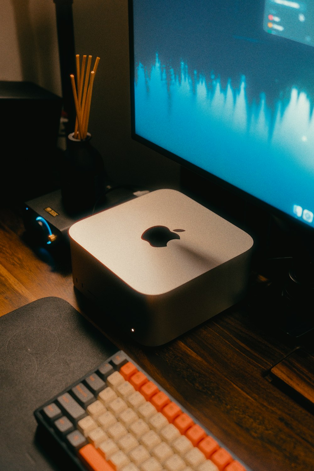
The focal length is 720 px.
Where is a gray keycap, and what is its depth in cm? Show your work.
Position in the image: (71, 407)
Endpoints: (61, 395), (82, 418)
Apparent size = √((82 − 61)² + (418 − 395)²) = 31 px
True size ≈ 3.8 cm
Distance from the camera = focal length × true size / apparent size = 720 × 3.8 / 31 = 88.3 cm
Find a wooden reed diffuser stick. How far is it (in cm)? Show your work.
Position in the image: (83, 94)
Endpoints: (80, 139), (85, 56)
Apparent size = √((85 − 80)² + (139 − 56)²) = 83 px
True size ≈ 12.9 cm
Distance from the camera = focal length × true size / apparent size = 720 × 12.9 / 83 = 111.9 cm
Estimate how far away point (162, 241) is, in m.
1.055
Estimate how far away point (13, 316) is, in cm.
103.6
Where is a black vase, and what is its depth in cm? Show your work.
Position in the image: (82, 176)
Endpoints: (81, 214), (87, 132)
Apparent size = √((87 − 81)² + (214 − 132)²) = 82 px
True size ≈ 13.1 cm
Distance from the camera = focal length × true size / apparent size = 720 × 13.1 / 82 = 115.0 cm
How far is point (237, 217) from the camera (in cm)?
115.8
